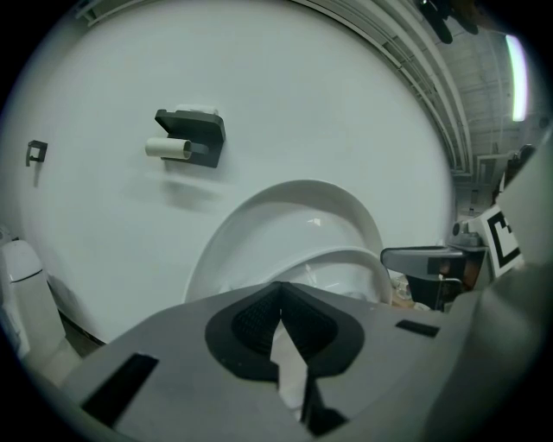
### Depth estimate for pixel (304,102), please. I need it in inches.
14.0 inches

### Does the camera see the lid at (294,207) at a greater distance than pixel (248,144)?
Nope

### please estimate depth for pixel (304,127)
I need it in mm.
366 millimeters

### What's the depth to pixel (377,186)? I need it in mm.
488 millimeters

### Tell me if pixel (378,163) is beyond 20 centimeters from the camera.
Yep

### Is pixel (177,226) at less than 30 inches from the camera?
Yep

